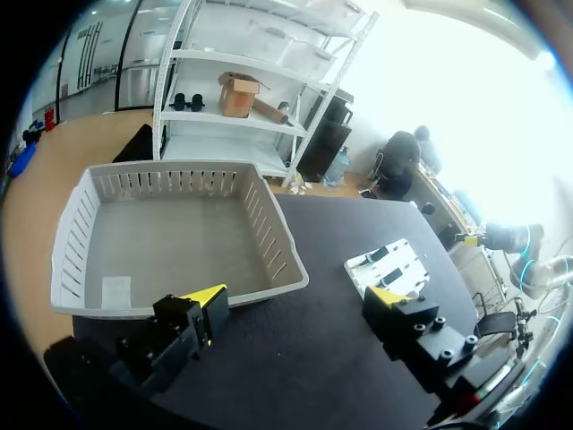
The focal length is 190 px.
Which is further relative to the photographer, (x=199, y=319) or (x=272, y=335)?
(x=272, y=335)

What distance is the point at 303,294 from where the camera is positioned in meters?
0.281

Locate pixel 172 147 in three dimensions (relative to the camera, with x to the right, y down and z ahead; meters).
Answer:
(-1.044, -0.611, 1.273)

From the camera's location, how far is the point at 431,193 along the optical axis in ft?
6.270

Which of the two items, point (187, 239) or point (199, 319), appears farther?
point (187, 239)

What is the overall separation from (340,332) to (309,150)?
163.0 centimetres

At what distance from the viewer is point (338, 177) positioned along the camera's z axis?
6.680ft

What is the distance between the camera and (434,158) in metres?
2.091

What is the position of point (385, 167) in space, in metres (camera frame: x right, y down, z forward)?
(1.098, -0.622, 2.049)

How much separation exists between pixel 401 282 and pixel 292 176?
1.432 m

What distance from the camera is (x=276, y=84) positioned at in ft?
4.431

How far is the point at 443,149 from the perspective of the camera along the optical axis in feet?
7.131

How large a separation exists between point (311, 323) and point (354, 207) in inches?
14.38

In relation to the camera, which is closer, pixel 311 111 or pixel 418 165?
pixel 311 111

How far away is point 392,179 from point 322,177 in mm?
912

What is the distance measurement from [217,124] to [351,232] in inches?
65.52

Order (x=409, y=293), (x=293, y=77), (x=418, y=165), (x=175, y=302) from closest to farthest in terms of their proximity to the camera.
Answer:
(x=175, y=302)
(x=409, y=293)
(x=293, y=77)
(x=418, y=165)

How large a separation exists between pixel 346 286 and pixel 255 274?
6.55 inches

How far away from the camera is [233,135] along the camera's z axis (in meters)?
1.669

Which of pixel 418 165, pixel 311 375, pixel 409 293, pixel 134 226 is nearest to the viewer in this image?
pixel 311 375

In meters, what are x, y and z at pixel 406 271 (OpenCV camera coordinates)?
(0.293, 0.138, 0.419)

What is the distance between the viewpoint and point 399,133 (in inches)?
75.57

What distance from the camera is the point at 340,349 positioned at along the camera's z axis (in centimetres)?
23.2
